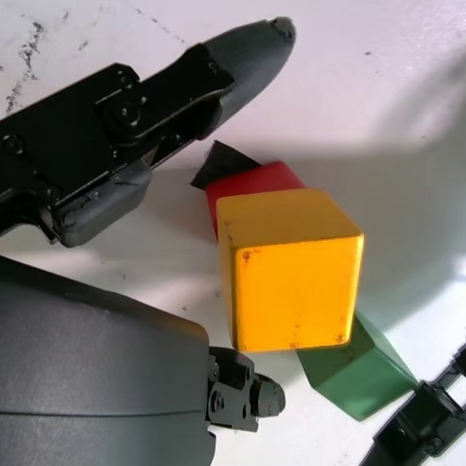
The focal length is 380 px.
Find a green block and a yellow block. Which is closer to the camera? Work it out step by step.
Green block: at (361, 376), depth ≈ 22.1 cm
Yellow block: at (290, 247), depth ≈ 12.7 cm
Comparison: 12.7 < 22.1
Closer to the camera: yellow block
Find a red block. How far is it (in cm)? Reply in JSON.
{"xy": [273, 177], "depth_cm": 19.2}
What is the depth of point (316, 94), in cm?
19.5
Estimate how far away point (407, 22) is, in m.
0.18
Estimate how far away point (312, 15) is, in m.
0.18
